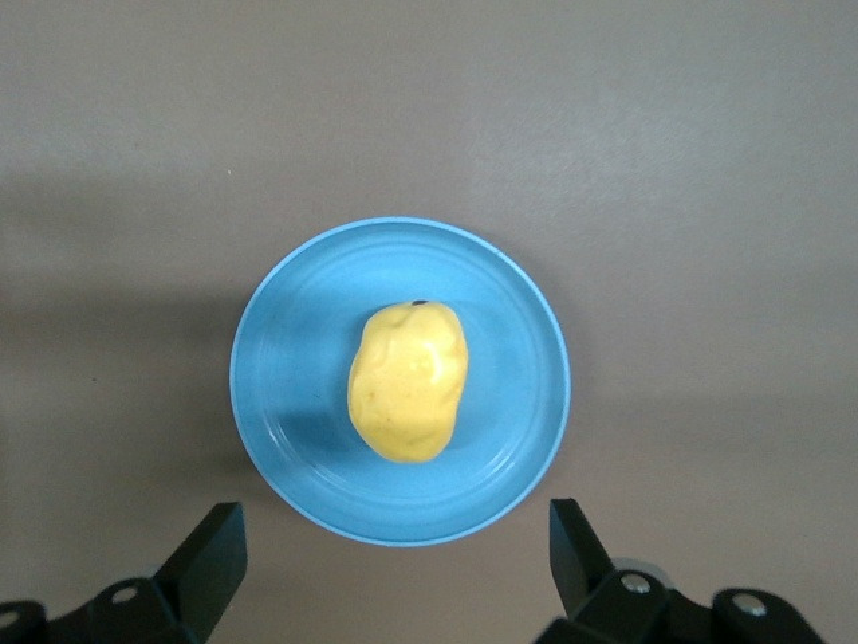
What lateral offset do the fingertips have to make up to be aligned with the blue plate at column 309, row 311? About 6.1 centimeters to the left.
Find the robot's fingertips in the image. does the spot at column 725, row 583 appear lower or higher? In the image, the spot at column 725, row 583 appears lower than the robot's fingertips.
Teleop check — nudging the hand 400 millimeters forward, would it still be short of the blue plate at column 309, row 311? no
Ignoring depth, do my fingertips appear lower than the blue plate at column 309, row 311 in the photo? Yes.
